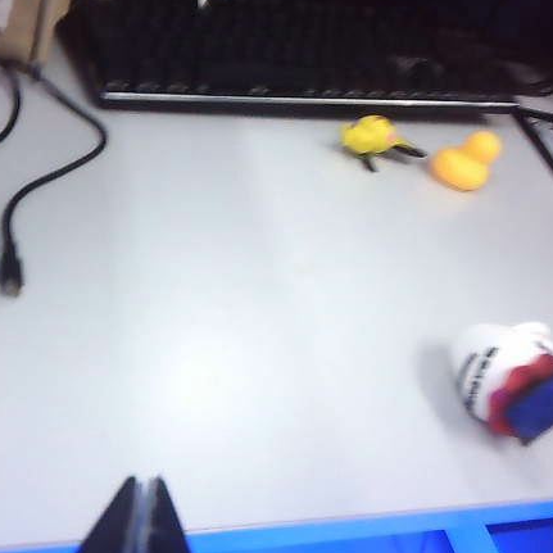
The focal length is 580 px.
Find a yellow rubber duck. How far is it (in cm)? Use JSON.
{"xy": [461, 168], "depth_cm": 47.0}
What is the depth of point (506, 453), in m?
0.30
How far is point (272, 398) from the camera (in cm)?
28.6
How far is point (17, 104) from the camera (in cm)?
39.7
